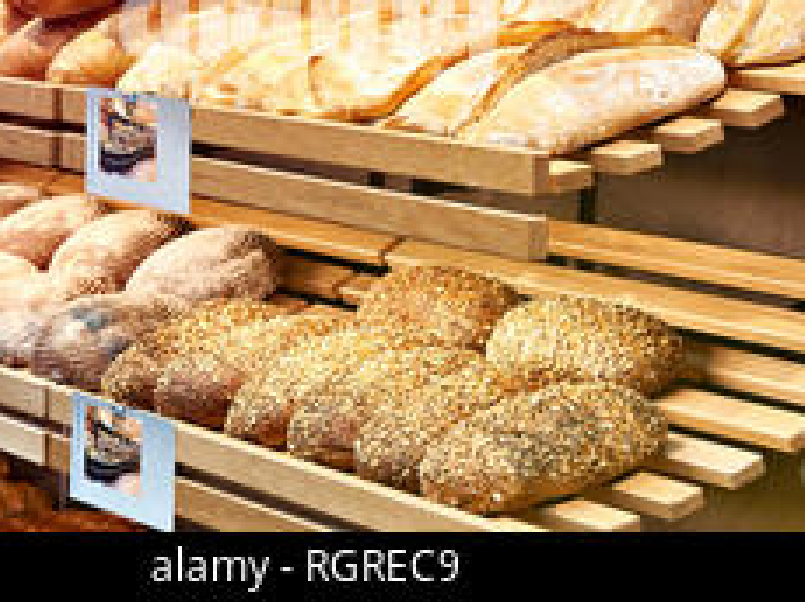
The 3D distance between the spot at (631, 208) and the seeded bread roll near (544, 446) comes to 1.8 ft.
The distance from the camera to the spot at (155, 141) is 7.9 ft.
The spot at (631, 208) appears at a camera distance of 8.4 ft.
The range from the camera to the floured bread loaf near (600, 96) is 7.0 ft.
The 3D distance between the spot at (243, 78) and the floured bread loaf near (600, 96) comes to 1.3 ft.
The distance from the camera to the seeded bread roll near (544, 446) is 6.8 ft.
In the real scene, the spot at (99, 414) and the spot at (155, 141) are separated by 0.9 ft, point to point.
